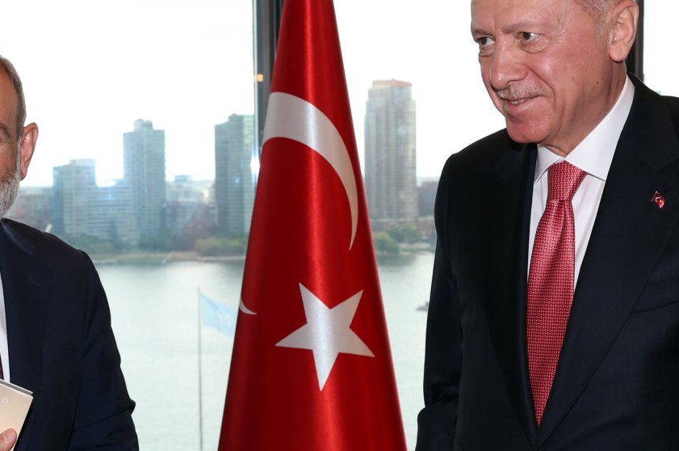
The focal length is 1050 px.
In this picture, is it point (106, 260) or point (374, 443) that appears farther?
point (106, 260)

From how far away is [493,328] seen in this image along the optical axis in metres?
1.69

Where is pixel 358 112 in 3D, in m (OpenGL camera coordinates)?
(0.08, 0.47, -4.46)

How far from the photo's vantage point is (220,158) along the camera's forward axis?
14.6 feet

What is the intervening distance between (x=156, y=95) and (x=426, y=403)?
9.13 feet

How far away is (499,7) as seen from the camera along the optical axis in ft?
5.41

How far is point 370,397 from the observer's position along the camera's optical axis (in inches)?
127

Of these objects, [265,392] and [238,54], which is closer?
[265,392]

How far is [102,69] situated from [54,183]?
517 millimetres

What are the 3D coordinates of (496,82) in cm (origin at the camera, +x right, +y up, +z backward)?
(24, 22, -165)

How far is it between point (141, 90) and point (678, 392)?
3250mm

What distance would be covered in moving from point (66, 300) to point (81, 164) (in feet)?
8.77

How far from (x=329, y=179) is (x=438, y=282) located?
4.62 ft

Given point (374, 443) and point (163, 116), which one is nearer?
point (374, 443)

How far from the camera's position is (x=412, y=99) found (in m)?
4.51

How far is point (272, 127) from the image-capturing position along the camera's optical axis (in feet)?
11.0

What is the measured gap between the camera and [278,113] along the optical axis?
335 centimetres

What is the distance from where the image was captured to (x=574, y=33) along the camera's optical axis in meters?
1.63

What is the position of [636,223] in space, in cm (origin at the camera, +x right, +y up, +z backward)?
(44, 0, -160)

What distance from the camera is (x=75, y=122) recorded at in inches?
171

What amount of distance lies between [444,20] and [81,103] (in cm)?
156
